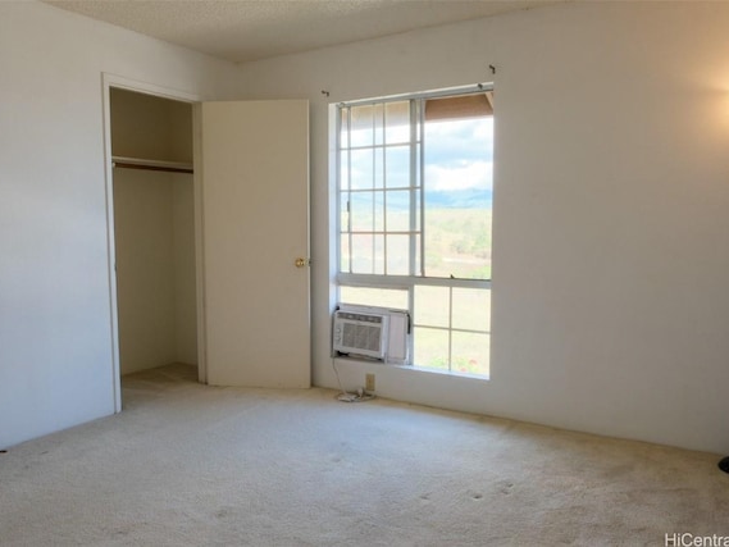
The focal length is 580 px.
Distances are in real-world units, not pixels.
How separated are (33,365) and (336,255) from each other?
2.07 meters

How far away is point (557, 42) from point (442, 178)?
1.05 metres

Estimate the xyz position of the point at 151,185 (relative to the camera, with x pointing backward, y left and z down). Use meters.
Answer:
(-4.87, 1.80, -0.75)

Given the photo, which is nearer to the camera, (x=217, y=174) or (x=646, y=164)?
(x=646, y=164)

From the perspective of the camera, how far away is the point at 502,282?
11.7ft

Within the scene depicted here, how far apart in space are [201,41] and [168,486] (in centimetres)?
290

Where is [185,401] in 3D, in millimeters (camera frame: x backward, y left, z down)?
(-3984, 1243, 888)

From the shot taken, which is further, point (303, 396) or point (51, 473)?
point (303, 396)

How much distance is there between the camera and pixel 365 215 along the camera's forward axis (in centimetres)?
416

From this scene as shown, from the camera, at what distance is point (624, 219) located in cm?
317

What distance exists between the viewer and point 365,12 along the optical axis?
3397mm

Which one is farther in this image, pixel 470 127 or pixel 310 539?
pixel 470 127

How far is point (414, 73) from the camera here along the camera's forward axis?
12.3 ft

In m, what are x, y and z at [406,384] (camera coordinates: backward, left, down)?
(-3.95, -0.29, 0.76)

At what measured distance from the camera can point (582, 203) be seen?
10.8ft

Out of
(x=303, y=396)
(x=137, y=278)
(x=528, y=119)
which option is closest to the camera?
(x=528, y=119)

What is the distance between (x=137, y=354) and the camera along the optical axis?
15.9ft

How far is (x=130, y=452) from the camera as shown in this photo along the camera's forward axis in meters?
3.10

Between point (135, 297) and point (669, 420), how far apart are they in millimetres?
3999

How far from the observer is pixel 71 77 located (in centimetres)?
341

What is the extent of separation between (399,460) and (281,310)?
65.1 inches

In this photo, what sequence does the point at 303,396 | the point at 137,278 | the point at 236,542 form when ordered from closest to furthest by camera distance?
the point at 236,542
the point at 303,396
the point at 137,278

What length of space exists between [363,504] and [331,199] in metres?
2.28
